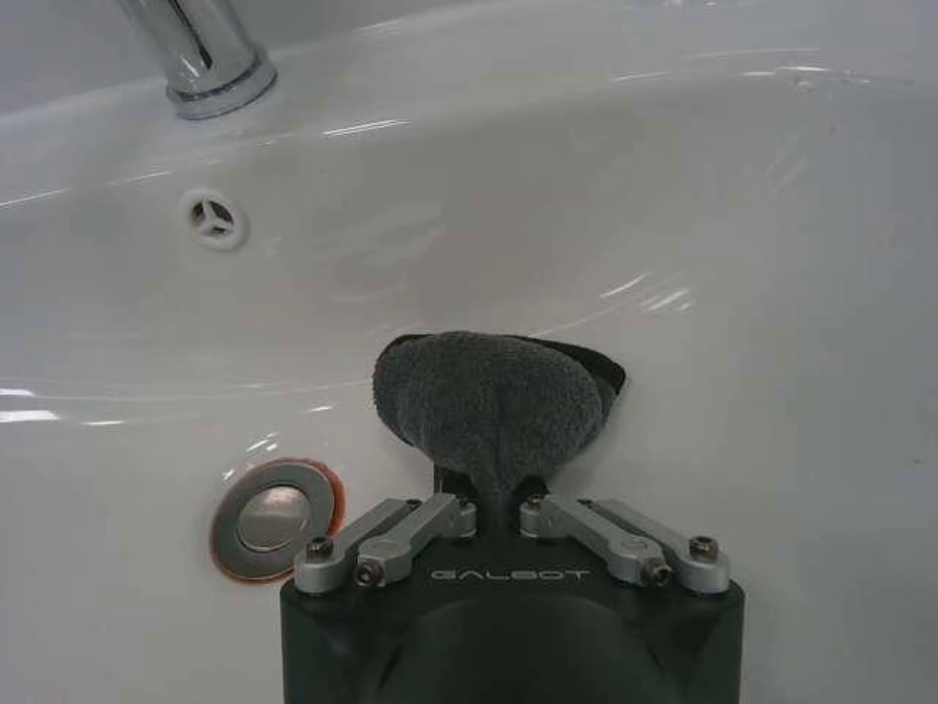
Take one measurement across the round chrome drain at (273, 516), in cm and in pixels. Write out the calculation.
Actual size ≈ 6.3 cm
Edges: (218, 566), (327, 468)
Size in pixels = √((327 − 218)² + (566 − 468)²) = 147 px
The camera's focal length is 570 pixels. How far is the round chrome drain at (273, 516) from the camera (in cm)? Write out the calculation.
Distance = focal length × actual size / size in pixels = 570 × 6.3 / 147 = 24.4 cm
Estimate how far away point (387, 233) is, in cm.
24.3
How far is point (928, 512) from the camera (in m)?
0.189
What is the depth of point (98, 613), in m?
0.248
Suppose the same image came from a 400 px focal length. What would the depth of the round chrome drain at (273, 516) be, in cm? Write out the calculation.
Distance = focal length × actual size / size in pixels = 400 × 6.3 / 147 = 17.1 cm
